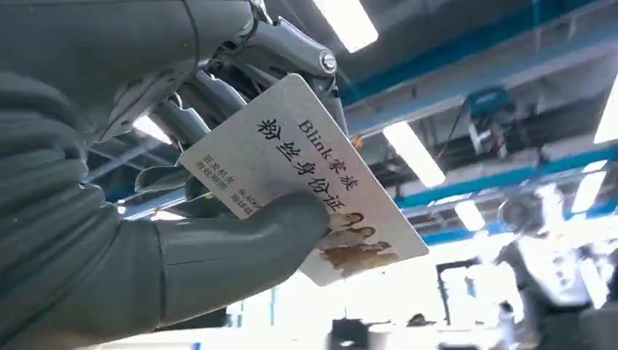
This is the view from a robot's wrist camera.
What's the camera's distance to the spot at pixel (196, 335) (cm)? Return JSON.
Answer:
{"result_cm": 47.4}
